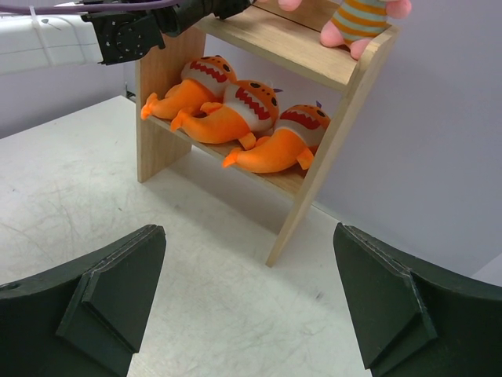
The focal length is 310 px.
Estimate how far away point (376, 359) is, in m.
0.101
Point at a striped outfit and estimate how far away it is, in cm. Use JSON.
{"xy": [359, 19], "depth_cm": 46.3}
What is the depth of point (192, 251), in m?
0.668
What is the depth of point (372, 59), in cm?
38.6
